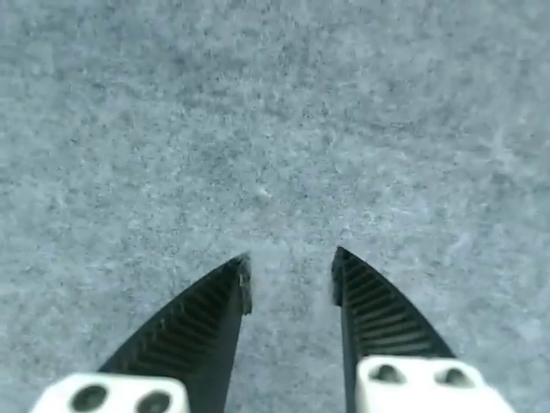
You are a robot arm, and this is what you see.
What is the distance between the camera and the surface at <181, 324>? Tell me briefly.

9.8 centimetres from the camera.

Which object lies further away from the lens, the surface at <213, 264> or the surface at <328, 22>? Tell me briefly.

The surface at <213, 264>, I'd say.

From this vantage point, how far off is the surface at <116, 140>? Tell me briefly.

Around 16.1 centimetres.

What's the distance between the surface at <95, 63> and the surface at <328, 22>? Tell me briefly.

Around 9.3 centimetres, point to point.

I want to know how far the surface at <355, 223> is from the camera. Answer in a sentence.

I'd say 15.0 centimetres.

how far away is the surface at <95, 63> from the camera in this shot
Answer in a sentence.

I'd estimate 15.7 centimetres.

